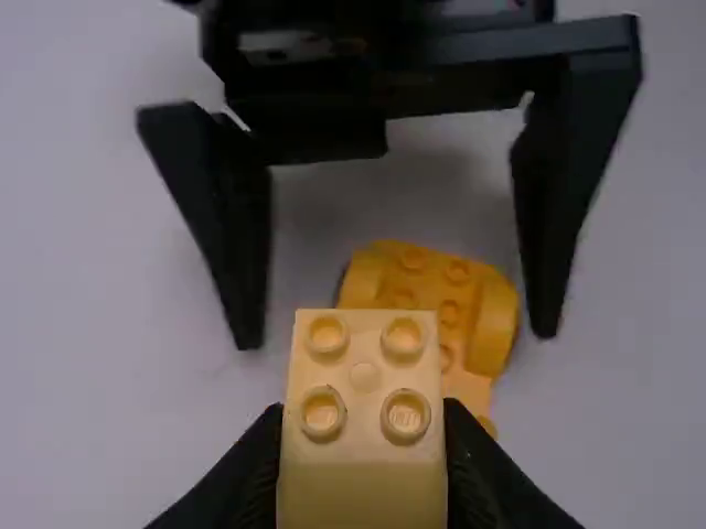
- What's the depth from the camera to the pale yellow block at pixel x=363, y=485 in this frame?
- 3.1 in.
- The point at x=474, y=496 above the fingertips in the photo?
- No.
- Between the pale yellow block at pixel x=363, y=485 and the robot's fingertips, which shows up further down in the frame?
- The pale yellow block at pixel x=363, y=485.
